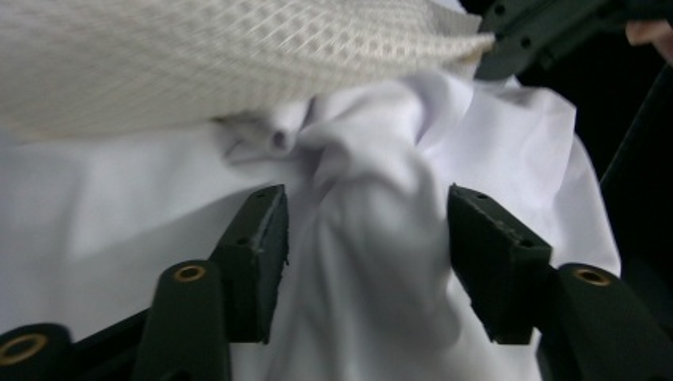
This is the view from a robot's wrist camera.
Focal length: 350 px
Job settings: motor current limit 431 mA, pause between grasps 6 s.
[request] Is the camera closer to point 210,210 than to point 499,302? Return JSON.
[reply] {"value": false}
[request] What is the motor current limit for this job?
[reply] 431 mA
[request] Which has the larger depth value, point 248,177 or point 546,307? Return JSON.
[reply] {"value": "point 248,177"}
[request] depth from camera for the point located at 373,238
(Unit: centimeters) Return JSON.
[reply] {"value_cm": 8.7}
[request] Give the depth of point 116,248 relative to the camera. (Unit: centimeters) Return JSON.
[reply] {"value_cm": 9.3}
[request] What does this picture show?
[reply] A close-up of two black gripper jaws on either side of bunched white cloth, with cream mesh material above it and a dark background at the right.
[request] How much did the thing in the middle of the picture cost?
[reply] I can't tell its price from a photo.
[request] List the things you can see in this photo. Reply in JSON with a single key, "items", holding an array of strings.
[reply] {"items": ["white cloth", "cream mesh material", "black gripper jaws", "black jointed part at the upper right", "pinkish object at the right edge"]}
